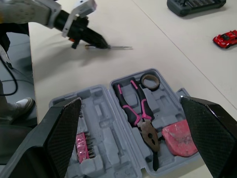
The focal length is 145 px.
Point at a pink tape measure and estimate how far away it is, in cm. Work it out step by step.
Position in the image: (179, 138)
Endpoints: (173, 123), (184, 156)
Size in pixels = sqrt((184 - 173)^2 + (156 - 123)^2) = 35 px
Real size: about 5.8 cm
Distance from the camera = focal length * real size / size in pixels = 145 * 5.8 / 35 = 24.0 cm
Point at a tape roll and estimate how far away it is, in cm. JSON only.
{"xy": [150, 80], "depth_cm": 34.2}
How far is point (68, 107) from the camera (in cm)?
7.8
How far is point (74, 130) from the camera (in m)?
0.086
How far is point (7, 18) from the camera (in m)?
0.302
